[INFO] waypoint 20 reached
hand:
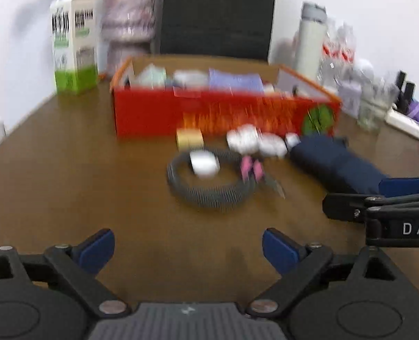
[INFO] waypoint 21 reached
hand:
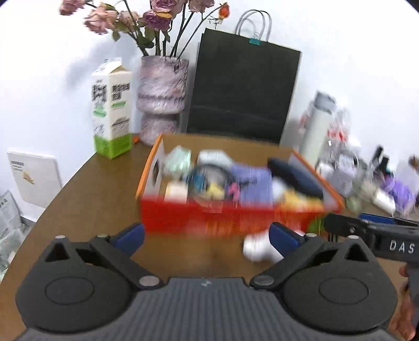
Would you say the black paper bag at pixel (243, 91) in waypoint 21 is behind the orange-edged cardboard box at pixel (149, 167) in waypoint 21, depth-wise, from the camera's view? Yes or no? yes
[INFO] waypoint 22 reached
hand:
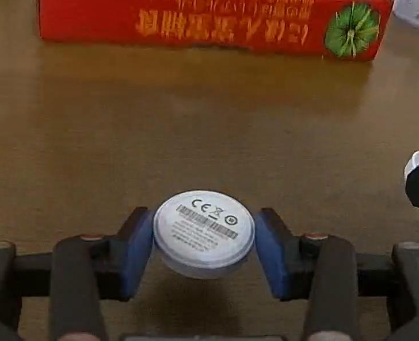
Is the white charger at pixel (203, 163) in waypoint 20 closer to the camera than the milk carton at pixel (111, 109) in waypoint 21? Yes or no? yes
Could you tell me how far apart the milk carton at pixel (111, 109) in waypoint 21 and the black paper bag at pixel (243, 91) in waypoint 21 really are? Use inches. roughly 12.2 inches
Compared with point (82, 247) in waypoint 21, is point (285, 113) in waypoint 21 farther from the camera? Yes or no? yes
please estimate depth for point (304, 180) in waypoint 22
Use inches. roughly 9.8 inches
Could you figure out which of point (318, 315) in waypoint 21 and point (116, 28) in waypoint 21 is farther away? point (116, 28) in waypoint 21
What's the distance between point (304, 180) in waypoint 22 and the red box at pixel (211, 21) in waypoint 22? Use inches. roughly 6.7 inches
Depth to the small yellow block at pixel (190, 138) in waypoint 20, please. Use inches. roughly 12.4 inches
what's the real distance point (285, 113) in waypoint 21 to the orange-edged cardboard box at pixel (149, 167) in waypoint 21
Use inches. roughly 14.3 inches
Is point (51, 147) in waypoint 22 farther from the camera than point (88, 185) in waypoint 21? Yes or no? no
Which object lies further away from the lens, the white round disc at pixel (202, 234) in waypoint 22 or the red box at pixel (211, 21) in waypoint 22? the red box
